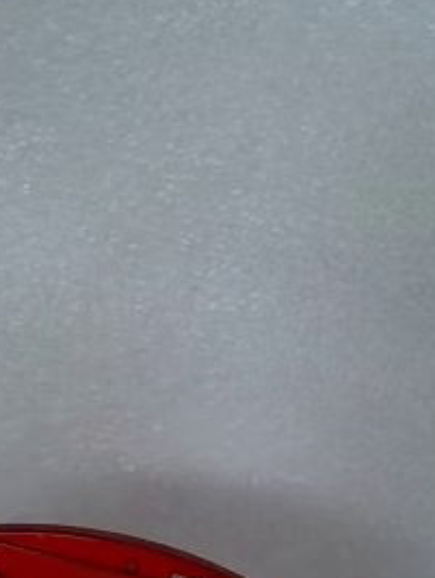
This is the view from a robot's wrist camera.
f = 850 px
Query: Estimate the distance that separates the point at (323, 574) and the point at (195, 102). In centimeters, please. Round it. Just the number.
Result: 8
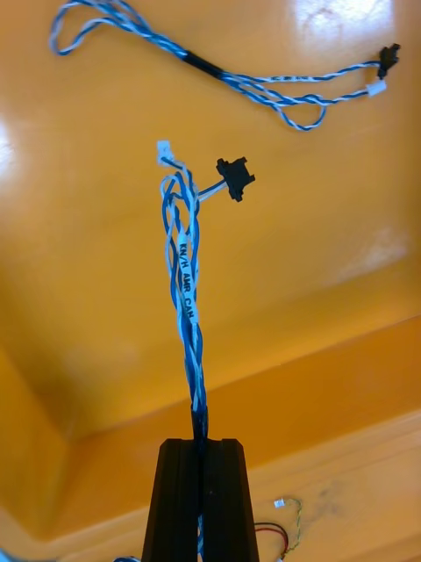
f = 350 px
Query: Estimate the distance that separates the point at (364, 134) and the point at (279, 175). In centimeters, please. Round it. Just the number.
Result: 5
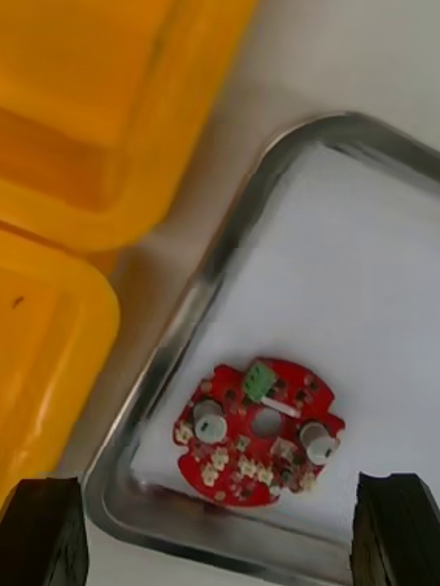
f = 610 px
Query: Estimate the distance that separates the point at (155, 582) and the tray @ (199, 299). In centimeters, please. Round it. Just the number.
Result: 22
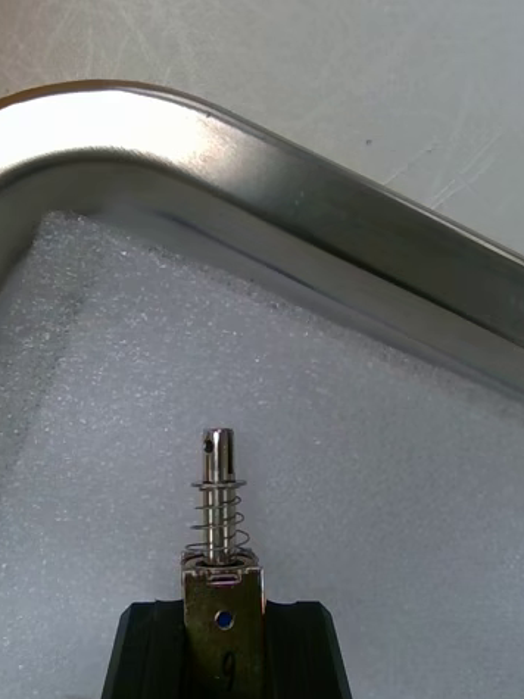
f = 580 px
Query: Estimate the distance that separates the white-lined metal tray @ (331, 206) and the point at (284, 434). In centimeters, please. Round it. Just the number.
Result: 5
